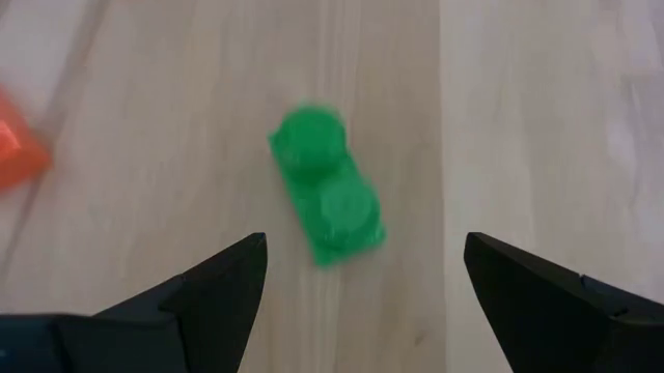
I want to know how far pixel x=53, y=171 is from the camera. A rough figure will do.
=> 6 inches
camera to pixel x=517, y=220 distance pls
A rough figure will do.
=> 6 inches
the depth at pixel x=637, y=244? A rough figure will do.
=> 7 inches
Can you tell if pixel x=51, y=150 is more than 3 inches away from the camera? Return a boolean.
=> True
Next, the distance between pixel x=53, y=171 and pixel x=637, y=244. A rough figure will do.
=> 11 inches
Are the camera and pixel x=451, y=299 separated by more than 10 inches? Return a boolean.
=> False
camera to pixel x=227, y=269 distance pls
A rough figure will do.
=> 3 inches
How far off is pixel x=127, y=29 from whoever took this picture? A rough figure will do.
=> 7 inches
